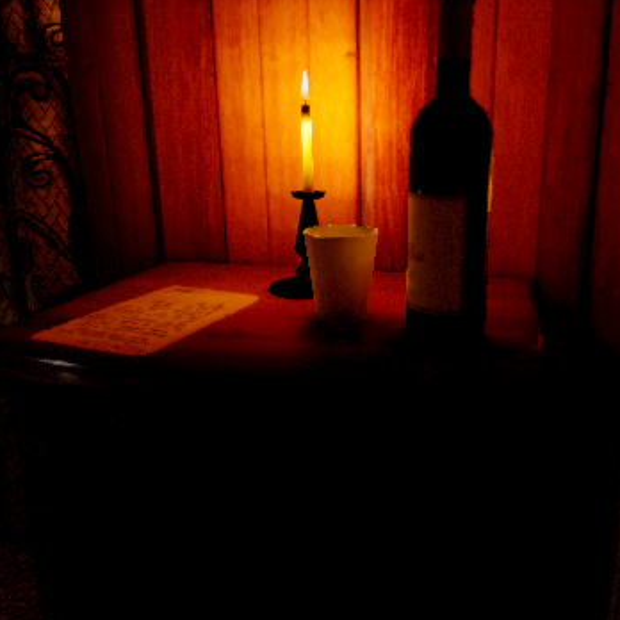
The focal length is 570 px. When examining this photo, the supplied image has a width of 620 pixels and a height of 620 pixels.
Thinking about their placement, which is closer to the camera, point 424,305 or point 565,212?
point 424,305

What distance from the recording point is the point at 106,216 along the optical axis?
4.44 feet

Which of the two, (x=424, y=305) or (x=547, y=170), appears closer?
(x=424, y=305)

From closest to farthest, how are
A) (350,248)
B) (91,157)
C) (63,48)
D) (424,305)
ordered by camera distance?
(424,305) < (350,248) < (63,48) < (91,157)

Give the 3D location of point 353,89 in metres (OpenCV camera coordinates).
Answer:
(0.09, -0.44, 1.09)

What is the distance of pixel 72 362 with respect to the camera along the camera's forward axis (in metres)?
0.79

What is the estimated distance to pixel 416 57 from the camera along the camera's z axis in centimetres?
104

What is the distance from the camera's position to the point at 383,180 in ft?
3.70

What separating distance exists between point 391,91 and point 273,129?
255 mm

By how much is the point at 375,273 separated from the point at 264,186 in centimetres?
30

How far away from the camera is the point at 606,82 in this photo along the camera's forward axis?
0.94 m

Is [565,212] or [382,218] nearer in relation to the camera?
[565,212]

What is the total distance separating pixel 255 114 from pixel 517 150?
534 mm

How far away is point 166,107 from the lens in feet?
4.03

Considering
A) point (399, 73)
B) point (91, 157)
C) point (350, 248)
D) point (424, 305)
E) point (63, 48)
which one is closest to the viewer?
point (424, 305)

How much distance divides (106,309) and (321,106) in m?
0.55

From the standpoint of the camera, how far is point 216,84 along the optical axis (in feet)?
3.87

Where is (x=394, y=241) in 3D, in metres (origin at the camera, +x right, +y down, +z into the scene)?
(0.18, -0.15, 1.16)

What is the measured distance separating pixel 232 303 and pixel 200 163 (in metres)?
0.41

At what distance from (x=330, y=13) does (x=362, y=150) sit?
10.4 inches

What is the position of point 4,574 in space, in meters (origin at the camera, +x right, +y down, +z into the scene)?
(-0.76, 0.66, 1.64)

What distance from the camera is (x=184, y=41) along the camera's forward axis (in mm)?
1173

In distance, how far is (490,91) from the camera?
3.32ft
